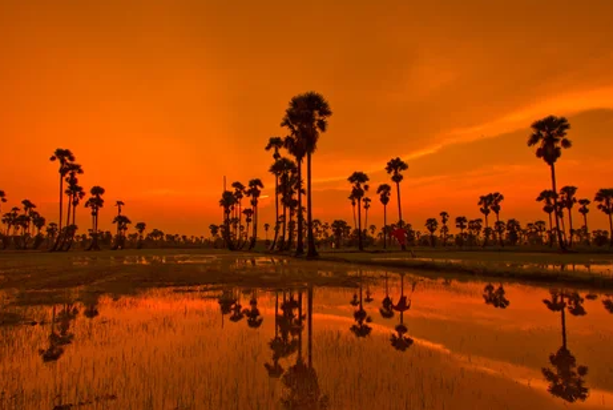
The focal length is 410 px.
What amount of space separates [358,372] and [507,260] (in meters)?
43.6

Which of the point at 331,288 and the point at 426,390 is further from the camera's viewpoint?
the point at 331,288

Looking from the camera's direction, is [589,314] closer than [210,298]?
Yes

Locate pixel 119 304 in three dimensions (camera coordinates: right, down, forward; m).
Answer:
(-8.64, 4.59, 18.82)

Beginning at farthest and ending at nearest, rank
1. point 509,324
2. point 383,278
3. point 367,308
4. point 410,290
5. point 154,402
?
point 383,278 > point 410,290 > point 367,308 > point 509,324 > point 154,402

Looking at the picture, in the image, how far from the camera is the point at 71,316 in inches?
617

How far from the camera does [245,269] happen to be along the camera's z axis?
39.7 meters

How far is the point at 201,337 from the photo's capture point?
12.5 metres

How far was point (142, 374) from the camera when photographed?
353 inches

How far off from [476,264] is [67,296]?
115 feet

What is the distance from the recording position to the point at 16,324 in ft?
45.7

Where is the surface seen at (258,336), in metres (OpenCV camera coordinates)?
(-1.50, 4.11, 12.77)

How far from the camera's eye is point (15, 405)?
23.7ft

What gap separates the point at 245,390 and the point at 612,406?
22.0 feet

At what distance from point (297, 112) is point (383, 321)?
45.5 metres

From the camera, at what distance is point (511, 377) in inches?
351

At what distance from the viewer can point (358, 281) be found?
94.6ft

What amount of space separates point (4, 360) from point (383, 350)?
9.51 metres

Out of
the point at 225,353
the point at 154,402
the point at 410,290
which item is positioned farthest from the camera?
the point at 410,290

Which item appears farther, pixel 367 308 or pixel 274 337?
pixel 367 308

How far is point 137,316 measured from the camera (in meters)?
16.0

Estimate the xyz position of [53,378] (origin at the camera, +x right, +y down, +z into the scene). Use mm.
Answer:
(-5364, 3694, 8661)

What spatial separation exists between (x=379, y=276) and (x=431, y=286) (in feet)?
23.3
